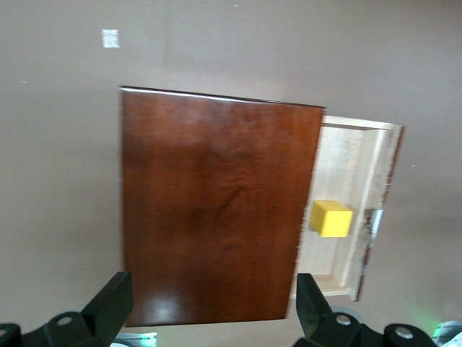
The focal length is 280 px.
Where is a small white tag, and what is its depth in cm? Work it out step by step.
Position in the image: (110, 35)
Edges: (110, 30), (110, 48)
Size in the image = 48 - 30 = 18 px
Actual size ~ 2.9 cm
Depth = focal length * actual size / size in the image = 280 * 2.9 / 18 = 45.1 cm
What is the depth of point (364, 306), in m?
0.77
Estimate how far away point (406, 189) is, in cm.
68.0
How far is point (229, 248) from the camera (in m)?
0.40
